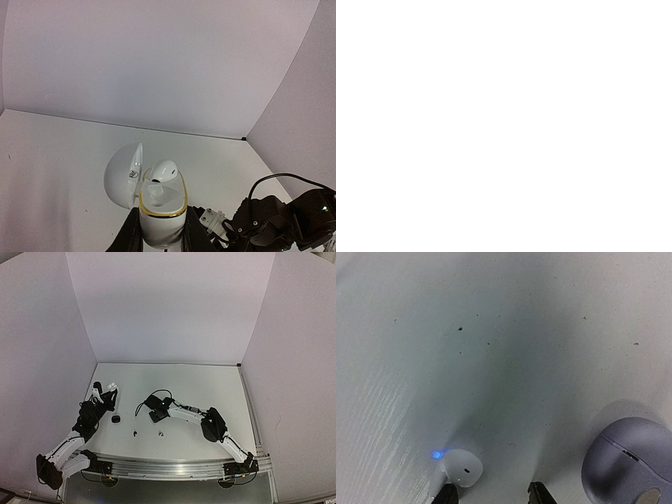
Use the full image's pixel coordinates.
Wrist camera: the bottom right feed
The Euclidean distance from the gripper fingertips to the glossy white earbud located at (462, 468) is 19 mm.
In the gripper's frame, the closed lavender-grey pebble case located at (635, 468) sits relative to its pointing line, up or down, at 26 mm up.
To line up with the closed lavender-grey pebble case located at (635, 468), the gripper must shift right.
